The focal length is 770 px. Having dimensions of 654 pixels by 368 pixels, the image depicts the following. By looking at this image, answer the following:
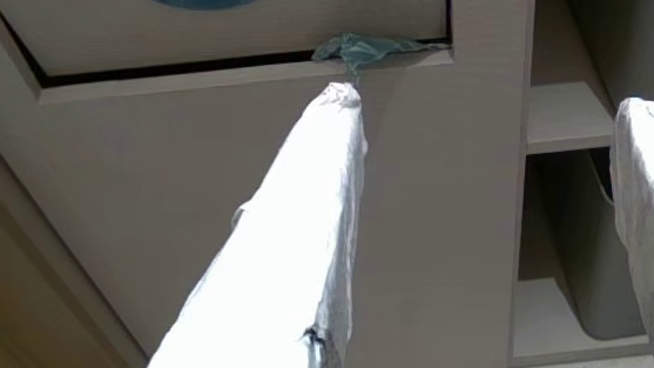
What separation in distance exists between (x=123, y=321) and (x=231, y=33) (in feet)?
1.30

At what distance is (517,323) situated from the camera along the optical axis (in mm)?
987

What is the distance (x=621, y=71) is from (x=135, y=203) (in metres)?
0.42

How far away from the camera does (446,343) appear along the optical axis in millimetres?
893

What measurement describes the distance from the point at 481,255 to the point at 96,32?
16.04 inches

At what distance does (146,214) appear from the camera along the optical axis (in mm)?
683

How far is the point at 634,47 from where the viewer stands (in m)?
0.56

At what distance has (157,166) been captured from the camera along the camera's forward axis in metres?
0.64

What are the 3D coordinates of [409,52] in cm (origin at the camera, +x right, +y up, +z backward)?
(5.9, 9.4, -54.9)

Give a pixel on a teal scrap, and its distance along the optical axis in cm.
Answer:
(366,48), 53.5 cm

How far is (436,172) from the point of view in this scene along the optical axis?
647 millimetres

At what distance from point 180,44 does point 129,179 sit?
0.14 metres

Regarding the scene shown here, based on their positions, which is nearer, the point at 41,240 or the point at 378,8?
the point at 378,8

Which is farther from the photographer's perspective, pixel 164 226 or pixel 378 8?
pixel 164 226

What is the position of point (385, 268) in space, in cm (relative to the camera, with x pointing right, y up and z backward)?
(5.9, -8.4, -76.4)

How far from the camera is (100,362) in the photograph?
2.634 ft

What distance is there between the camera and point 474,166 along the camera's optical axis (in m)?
0.64
